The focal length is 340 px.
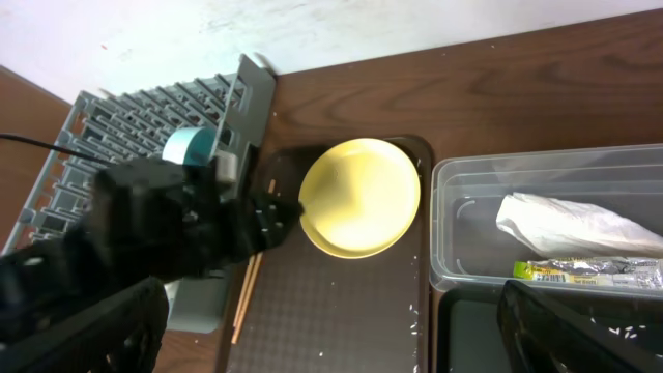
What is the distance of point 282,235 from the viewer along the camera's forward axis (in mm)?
377

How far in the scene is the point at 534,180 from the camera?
40.8cm

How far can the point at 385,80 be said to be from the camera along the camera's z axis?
1.889 ft

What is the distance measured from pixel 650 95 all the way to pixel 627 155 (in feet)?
0.394

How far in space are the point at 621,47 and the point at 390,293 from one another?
45.0 centimetres

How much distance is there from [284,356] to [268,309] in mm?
70

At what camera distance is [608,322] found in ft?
1.094

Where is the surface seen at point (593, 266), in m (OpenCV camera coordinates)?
(0.269, 0.083, 0.338)

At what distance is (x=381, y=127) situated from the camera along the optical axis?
1.782ft

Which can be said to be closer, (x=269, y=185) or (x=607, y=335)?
(x=607, y=335)

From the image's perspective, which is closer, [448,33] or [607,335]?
[607,335]

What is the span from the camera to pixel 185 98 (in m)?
0.702

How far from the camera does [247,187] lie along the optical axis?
0.592 meters

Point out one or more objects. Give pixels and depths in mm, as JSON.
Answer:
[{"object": "napkin", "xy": [570, 222], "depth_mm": 369}]

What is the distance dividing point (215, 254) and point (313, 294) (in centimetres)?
18.5

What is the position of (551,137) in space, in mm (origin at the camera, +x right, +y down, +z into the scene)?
(291, -63, 436)

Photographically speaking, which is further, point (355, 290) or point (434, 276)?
point (355, 290)

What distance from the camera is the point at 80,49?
702mm
